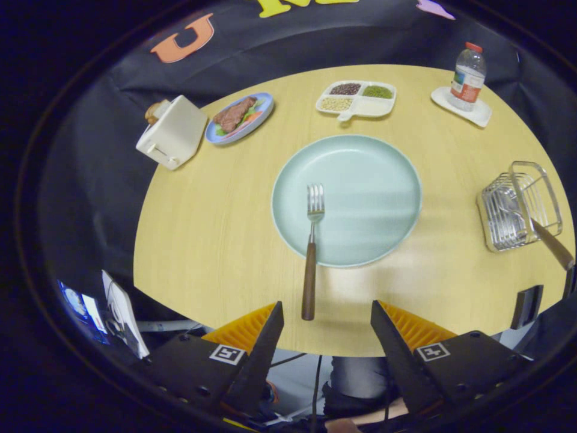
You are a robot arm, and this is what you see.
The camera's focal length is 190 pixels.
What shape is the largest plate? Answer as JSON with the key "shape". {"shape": "round"}
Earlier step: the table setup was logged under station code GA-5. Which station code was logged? Station code GA-5
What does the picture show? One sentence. A gripper's view of a light wooden table with a fork resting on a large plate, surrounded by a toaster, smaller dishes of food, a bottle and a wire basket.
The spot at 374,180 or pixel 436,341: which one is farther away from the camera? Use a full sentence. Of the spot at 374,180 and pixel 436,341, the one farther from the camera is the spot at 374,180.
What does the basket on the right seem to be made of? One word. Metal
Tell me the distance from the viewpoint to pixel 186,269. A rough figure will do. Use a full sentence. The scene depth at pixel 186,269 is 35 centimeters.
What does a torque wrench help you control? How tightly a bolt is turned
